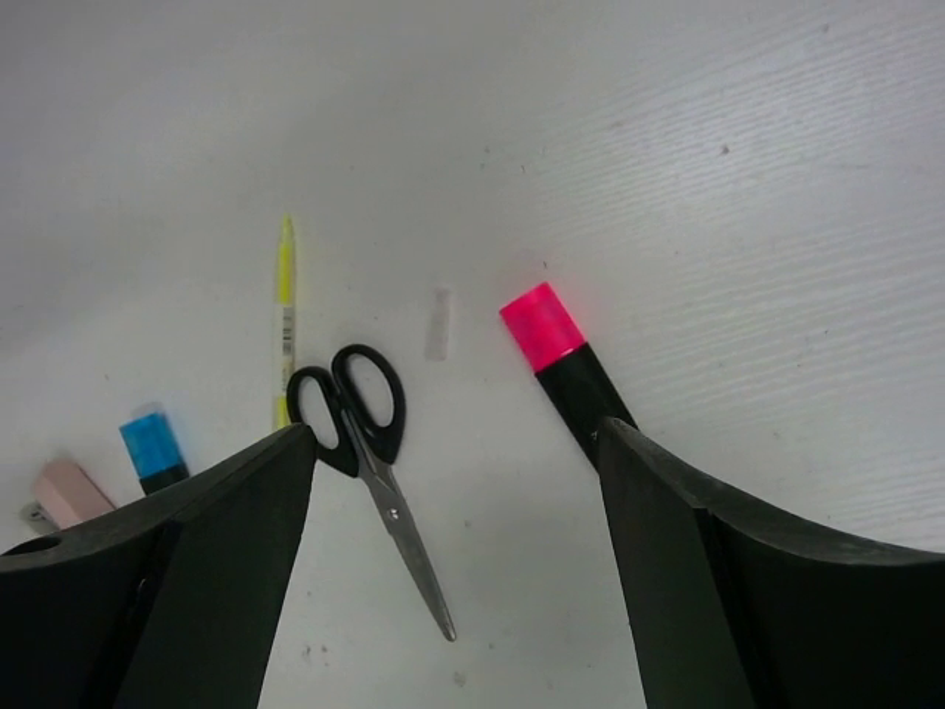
Query: Going to the tan eraser and then back again, does the gripper move leftward first, in the camera's view?
Result: yes
Query: If the tan eraser were slid right in the camera's view with the gripper held still, would the two get closer?
Result: yes
